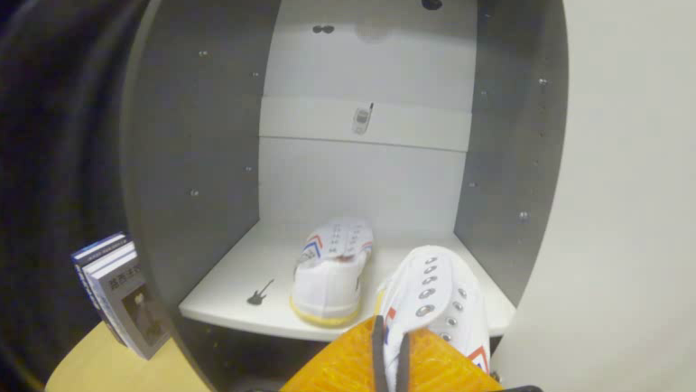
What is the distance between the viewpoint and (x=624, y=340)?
10.0 centimetres

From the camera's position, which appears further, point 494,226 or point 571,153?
point 494,226

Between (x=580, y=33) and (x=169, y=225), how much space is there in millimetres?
417

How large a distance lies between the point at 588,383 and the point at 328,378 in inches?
7.65

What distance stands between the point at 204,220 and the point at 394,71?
37.9 centimetres

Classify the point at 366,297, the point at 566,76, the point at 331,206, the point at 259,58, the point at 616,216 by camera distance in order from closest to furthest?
1. the point at 616,216
2. the point at 566,76
3. the point at 366,297
4. the point at 259,58
5. the point at 331,206

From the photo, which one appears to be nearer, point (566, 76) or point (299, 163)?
point (566, 76)

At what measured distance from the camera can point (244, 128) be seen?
40.9cm

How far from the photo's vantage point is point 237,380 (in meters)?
0.328

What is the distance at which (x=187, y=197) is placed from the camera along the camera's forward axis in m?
0.276

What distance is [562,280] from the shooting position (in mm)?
180

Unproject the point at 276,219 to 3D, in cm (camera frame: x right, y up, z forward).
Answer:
(-12.8, -4.8, 51.5)

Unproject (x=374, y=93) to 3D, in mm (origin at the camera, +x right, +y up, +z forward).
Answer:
(38, 191, 455)

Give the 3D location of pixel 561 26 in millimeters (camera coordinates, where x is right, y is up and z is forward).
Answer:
(190, 187, 177)

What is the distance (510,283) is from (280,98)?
454 mm

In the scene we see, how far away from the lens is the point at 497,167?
0.336 m

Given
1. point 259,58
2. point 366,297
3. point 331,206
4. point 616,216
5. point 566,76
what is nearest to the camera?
point 616,216

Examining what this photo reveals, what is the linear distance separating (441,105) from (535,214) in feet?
0.948

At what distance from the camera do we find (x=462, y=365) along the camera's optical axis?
8.9 centimetres

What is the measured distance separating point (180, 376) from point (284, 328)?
45.2 cm

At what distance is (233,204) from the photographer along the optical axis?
0.399m

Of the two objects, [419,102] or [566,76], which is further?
[419,102]

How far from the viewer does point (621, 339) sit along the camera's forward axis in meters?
0.102
